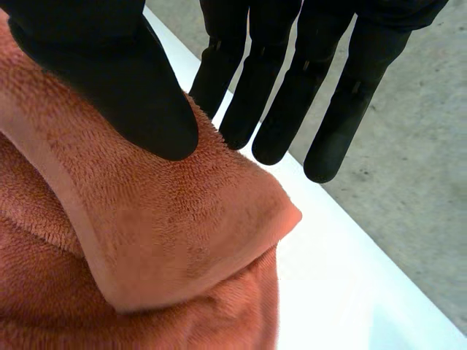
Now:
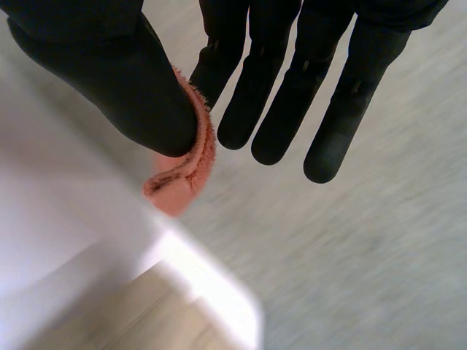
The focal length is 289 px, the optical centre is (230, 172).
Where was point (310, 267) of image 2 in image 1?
out of view
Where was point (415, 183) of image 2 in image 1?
out of view
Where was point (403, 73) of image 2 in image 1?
out of view
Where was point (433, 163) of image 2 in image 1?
out of view
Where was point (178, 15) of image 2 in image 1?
[445, 21]
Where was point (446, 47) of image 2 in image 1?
out of view
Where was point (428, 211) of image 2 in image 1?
out of view
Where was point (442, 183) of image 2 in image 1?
out of view
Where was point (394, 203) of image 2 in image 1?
out of view
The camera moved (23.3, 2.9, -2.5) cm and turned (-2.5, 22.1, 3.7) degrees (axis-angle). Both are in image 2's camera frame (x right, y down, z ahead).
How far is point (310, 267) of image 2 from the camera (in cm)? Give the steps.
Same point in image 1: out of view, so can't triangulate
Depth by eye ~ 62.1 cm
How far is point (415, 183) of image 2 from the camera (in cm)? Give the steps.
Same point in image 1: out of view, so can't triangulate
Depth by eye ~ 55.5 cm
